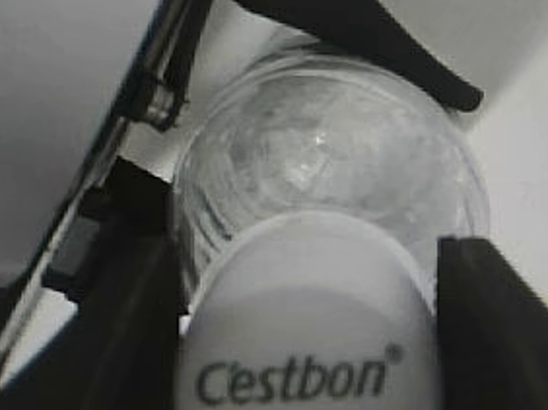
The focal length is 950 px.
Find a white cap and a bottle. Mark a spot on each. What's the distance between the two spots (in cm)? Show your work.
White cap: pixel (309, 385), depth ~ 10.3 cm
Bottle: pixel (274, 337), depth ~ 10.3 cm
Difference across the image ~ 0.6 cm
Depth difference = 10.3 - 10.3 = 0.0 cm
Distance = sqrt(difference across the image**2 + depth difference**2) = sqrt(0.6**2 + 0.0**2) = 0.6 cm
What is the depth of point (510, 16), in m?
0.273
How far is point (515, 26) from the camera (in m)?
0.273
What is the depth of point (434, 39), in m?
0.275
